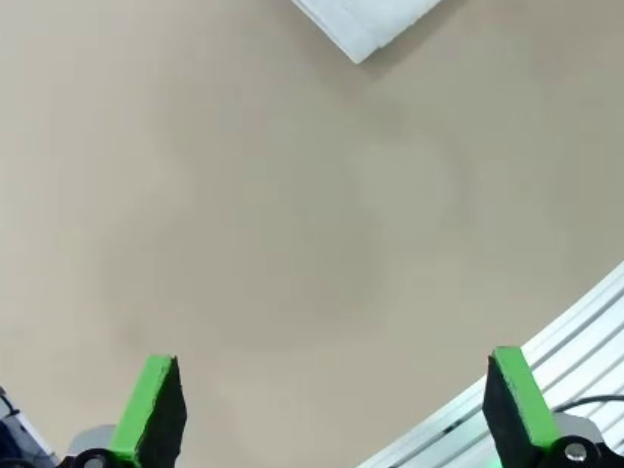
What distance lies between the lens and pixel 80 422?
0.428 metres

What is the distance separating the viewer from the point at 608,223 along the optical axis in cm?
34.8

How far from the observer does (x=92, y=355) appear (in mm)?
418

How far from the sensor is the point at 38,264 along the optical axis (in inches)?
16.35

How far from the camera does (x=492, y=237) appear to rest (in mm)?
362

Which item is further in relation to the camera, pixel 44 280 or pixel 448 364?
pixel 44 280

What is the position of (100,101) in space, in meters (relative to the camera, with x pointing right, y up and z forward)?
(-0.163, 0.100, 0.390)

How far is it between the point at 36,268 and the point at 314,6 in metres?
0.302

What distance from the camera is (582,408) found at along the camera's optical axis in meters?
0.499

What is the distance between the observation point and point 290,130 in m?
0.372

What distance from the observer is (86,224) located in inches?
15.90

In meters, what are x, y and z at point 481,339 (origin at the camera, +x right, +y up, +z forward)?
(0.120, -0.076, 0.371)

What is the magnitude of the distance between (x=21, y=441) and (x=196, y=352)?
1.427m

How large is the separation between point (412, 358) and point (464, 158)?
0.146m

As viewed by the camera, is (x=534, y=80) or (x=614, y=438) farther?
(x=614, y=438)

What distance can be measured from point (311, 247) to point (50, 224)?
213 mm

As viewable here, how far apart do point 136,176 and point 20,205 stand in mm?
115

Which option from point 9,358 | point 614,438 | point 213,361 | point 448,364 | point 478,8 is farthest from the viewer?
point 614,438

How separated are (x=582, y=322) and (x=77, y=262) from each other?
18.26 inches

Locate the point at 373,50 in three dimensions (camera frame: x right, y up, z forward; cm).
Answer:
(4.1, 12.5, 35.6)

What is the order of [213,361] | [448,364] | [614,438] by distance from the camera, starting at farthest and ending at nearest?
[614,438] > [213,361] > [448,364]

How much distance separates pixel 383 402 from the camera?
387mm

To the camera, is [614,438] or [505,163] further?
[614,438]
